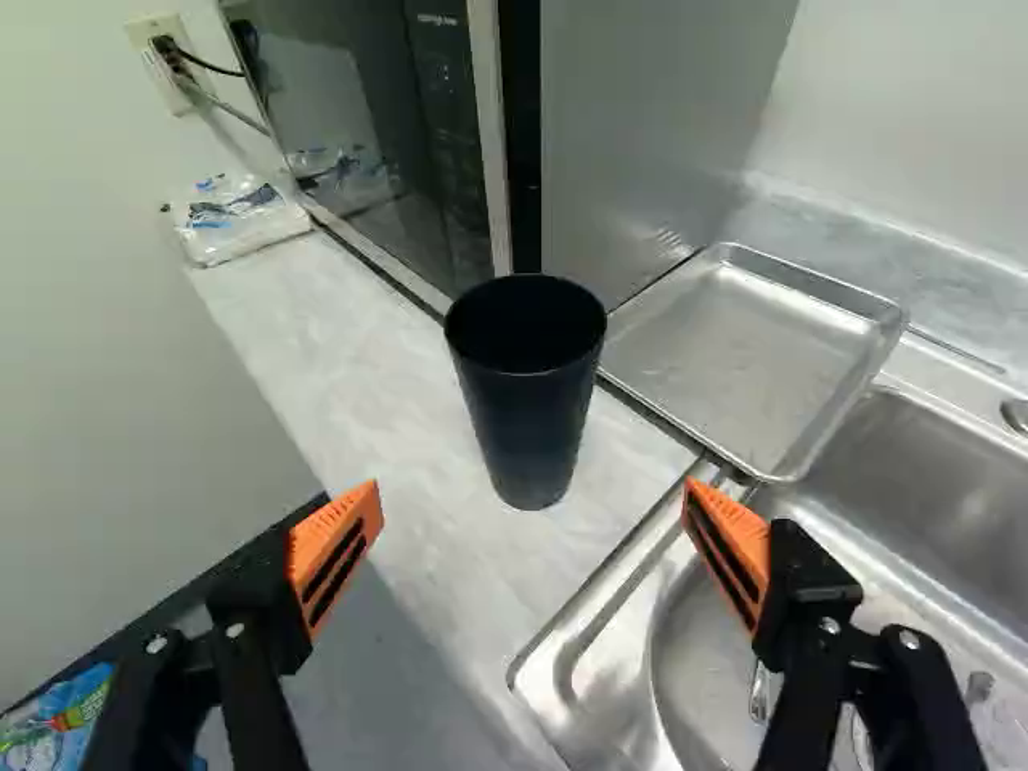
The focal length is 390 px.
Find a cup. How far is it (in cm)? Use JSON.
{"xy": [529, 403], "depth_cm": 20.2}
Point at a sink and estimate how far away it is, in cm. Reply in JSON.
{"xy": [946, 482], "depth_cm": 39.6}
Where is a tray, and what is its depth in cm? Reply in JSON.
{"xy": [747, 352], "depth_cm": 43.2}
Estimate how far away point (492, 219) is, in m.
0.268
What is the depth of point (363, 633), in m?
1.083
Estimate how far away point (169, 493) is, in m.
0.883
